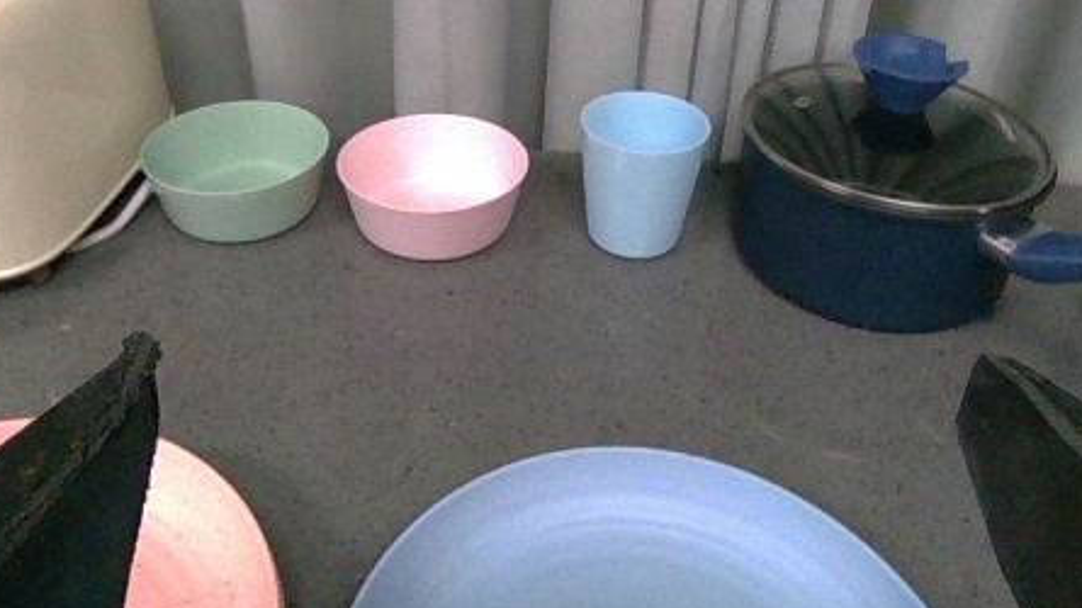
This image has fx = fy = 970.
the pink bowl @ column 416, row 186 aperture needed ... 0.107 m
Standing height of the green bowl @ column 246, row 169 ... 0.040 m
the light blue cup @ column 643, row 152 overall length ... 0.105 m
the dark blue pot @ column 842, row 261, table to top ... 0.069 m
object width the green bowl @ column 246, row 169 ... 0.111 m
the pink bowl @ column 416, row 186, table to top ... 0.044 m
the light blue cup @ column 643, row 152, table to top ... 0.079 m
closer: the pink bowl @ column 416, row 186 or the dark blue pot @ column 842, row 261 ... The dark blue pot
